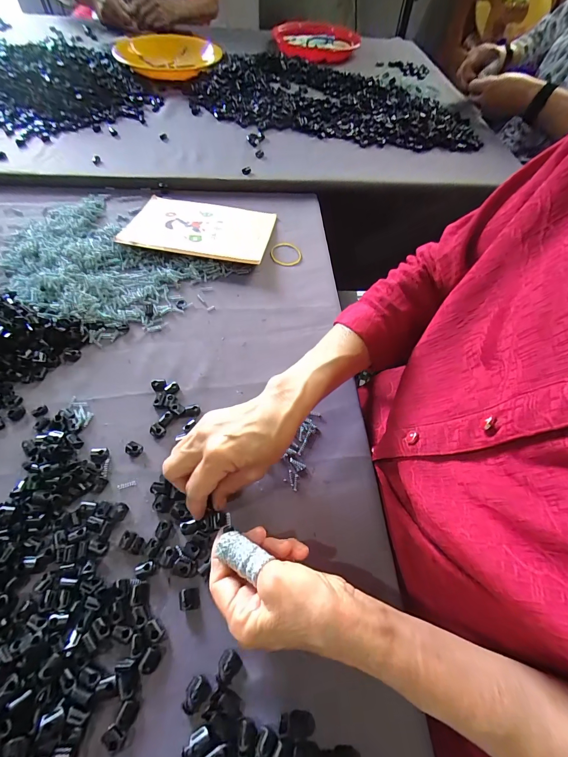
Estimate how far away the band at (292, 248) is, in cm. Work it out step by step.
Edge pixels: (269, 255), (302, 255)
Actual size ≈ 4.9 cm
Apparent size = 302 - 269 = 33 px
Focal length ≈ 330 px
Distance = focal length · actual size / apparent size = 330 · 4.9 / 33 = 49.0 cm
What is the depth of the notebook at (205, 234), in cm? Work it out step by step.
Edge pixels: (132, 219), (269, 240)
Actual size ≈ 21.4 cm
Apparent size = √((269 - 132)² + (240 - 219)²) = 139 px
Distance = focal length · actual size / apparent size = 330 · 21.4 / 139 = 50.8 cm
